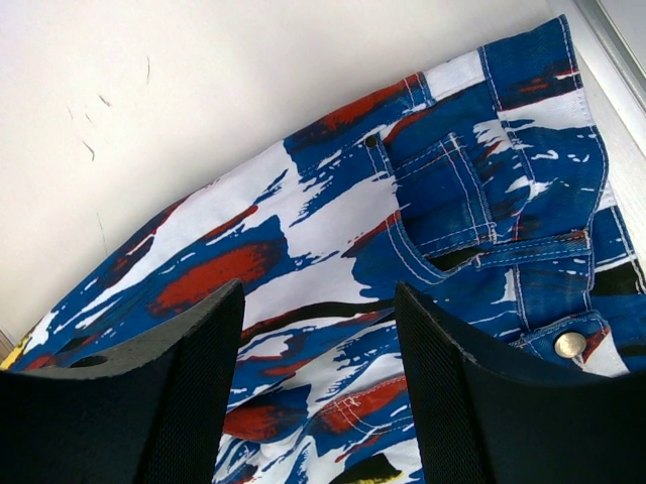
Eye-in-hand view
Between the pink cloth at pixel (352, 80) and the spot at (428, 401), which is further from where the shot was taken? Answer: Not in view.
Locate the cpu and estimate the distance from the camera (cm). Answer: No cpu visible.
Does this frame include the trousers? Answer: Yes.
